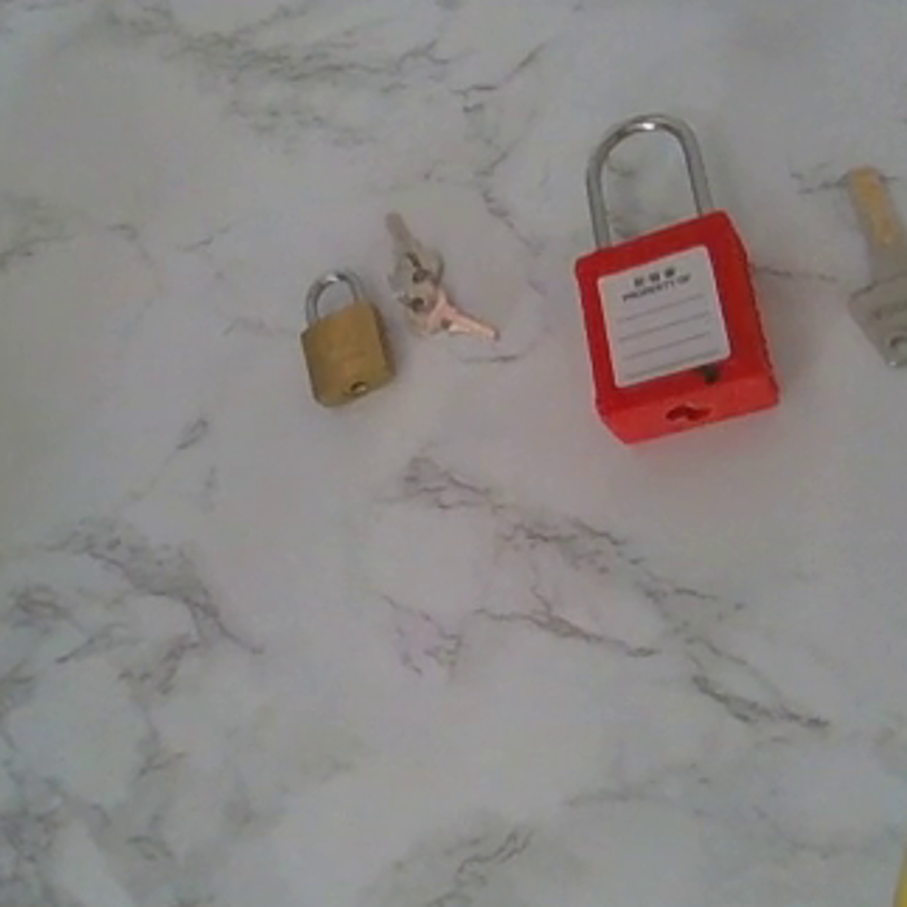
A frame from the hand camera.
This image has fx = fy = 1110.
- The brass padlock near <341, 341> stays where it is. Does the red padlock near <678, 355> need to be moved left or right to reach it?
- left
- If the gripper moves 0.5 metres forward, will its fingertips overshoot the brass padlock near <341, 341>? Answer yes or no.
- yes
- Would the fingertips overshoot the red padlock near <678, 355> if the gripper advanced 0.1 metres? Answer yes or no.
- no
